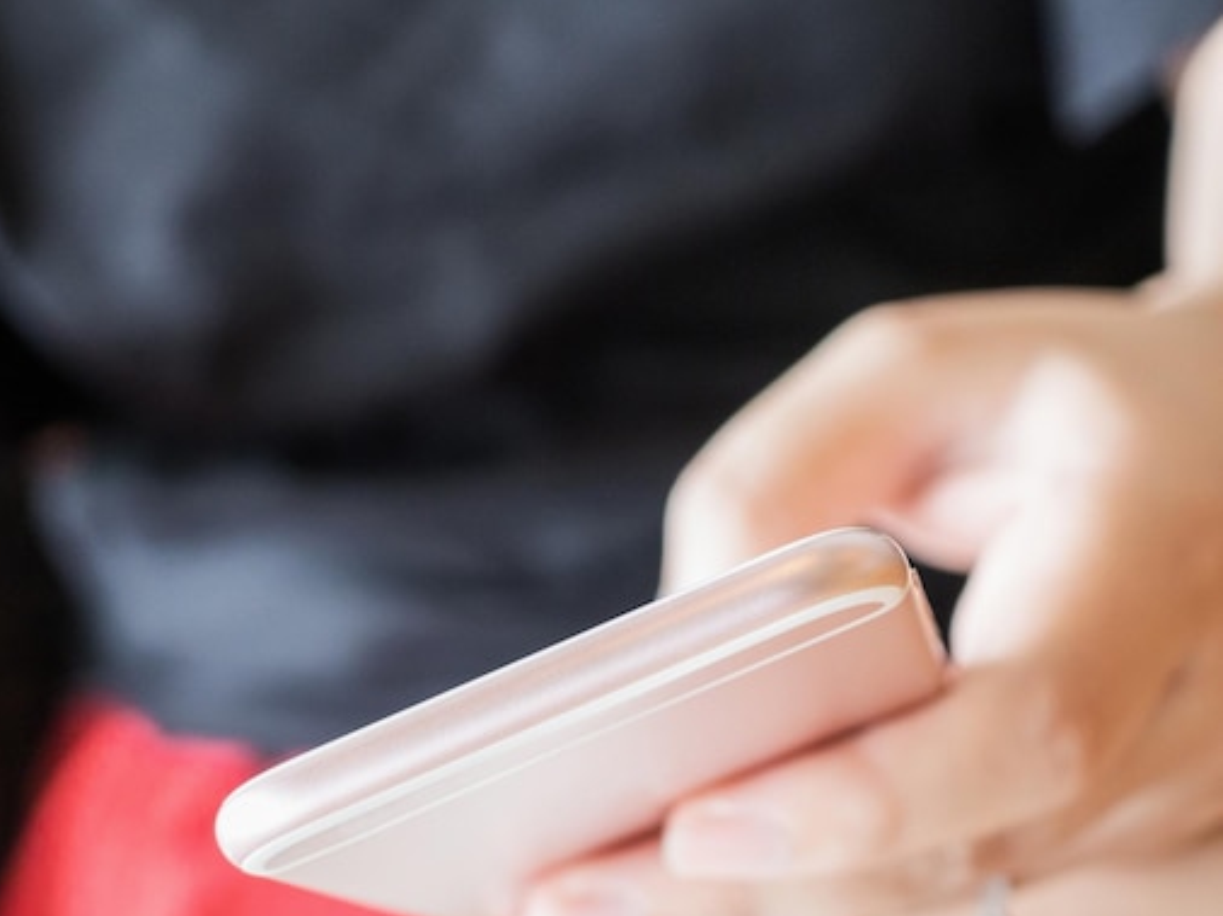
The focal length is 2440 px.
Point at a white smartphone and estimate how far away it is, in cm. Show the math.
Pixel: (593, 733)
Edge pixels: (252, 871), (926, 603)
Size in the image = √((926 − 252)² + (871 − 603)²) = 725 px
True size ≈ 6.7 cm
Distance from the camera = focal length × true size / size in the image = 2440 × 6.7 / 725 = 22.5 cm
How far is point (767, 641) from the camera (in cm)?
21.8
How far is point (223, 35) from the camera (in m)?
0.331
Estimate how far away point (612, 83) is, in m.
0.330
